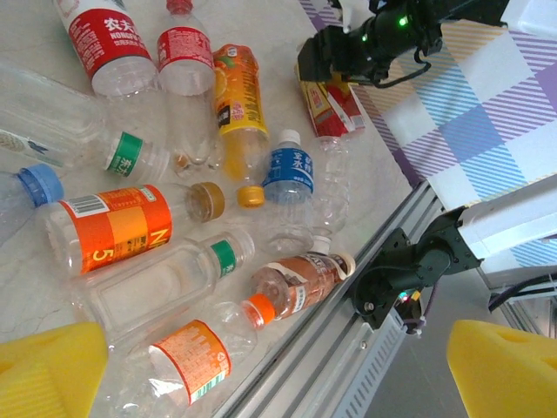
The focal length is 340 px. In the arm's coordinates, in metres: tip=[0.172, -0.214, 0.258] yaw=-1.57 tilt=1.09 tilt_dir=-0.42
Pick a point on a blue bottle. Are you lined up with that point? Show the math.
Blue bottle: pixel (285, 228)
Spot straight below the gripper: (86, 373)
Error right in the image: about 0.175 m
Error up in the image: about 0.160 m
Image right, in the arm's axes = (cos(yaw), sin(yaw)) = (cos(-1.57), sin(-1.57)) = (0.001, -1.000)
Image up, in the arm's axes = (-sin(yaw), cos(yaw)) = (1.000, 0.001)
Move = error right * image right + error up * image up = 0.175 * (0.001, -1.000) + 0.160 * (1.000, 0.001) = (0.160, -0.175) m
Goal = tip + move = (0.172, -0.214) + (0.160, -0.175) = (0.332, -0.389) m
Distance to move = sqrt(0.160^2 + (-0.175)^2) = 0.237 m
Lined up (within 0.02 m)? 0.237 >= 0.02, so no
